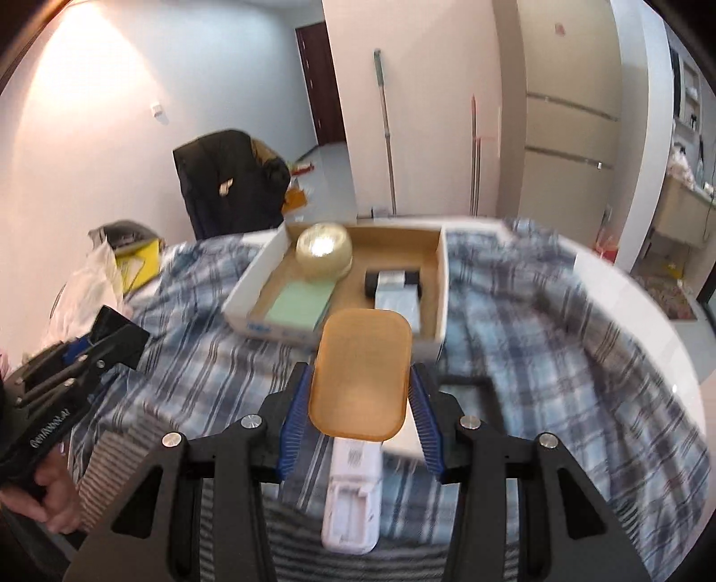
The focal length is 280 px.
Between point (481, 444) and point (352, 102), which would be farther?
point (352, 102)

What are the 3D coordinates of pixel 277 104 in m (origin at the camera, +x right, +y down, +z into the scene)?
(-0.984, -2.408, 2.673)

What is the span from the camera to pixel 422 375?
0.103 meters

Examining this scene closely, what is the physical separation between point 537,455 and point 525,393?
19.8cm

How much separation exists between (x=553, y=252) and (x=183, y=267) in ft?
1.965

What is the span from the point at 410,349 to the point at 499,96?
1.658m

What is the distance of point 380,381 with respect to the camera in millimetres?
115

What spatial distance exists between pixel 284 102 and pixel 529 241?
370.9 centimetres

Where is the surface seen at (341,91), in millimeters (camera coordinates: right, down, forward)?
(-88, -1207, 1268)

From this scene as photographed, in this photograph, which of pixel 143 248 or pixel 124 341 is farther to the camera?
pixel 143 248

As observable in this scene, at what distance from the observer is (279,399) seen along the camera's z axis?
88 millimetres

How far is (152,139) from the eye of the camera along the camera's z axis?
1.264m

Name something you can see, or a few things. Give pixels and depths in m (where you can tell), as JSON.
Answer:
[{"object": "striped cloth", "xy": [117, 457]}, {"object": "plaid-covered table", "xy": [537, 340], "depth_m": 0.250}, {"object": "cream round tub", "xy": [323, 251], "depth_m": 0.327}, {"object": "pale blue-grey packet", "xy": [398, 300], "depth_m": 0.293}, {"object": "orange rounded block", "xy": [361, 374], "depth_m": 0.117}]

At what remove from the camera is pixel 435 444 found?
0.070 meters

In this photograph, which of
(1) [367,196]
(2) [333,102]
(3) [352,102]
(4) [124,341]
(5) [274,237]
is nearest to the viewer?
(4) [124,341]

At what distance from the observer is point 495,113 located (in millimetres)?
1131

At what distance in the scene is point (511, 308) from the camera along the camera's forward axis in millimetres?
288

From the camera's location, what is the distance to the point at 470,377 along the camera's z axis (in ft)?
0.715
